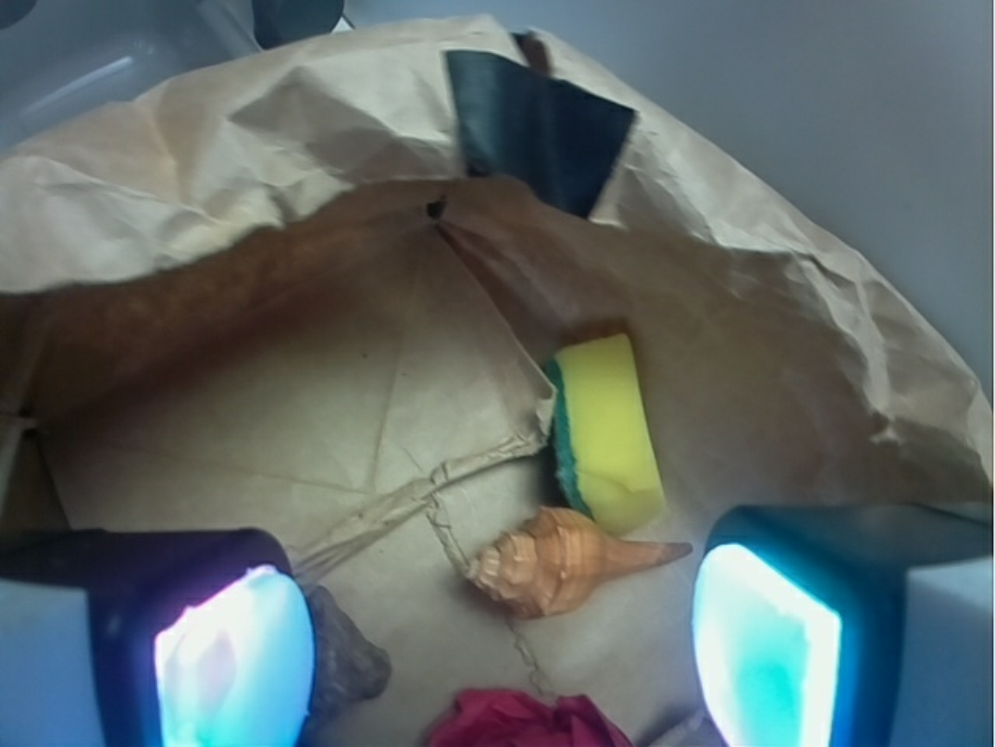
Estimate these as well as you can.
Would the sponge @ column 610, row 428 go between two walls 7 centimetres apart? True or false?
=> true
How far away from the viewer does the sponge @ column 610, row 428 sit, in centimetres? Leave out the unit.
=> 15.7
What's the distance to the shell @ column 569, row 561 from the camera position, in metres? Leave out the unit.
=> 0.140
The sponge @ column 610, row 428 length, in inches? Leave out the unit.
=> 2.5
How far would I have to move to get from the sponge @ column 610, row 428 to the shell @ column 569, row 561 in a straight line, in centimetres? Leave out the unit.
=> 4.2
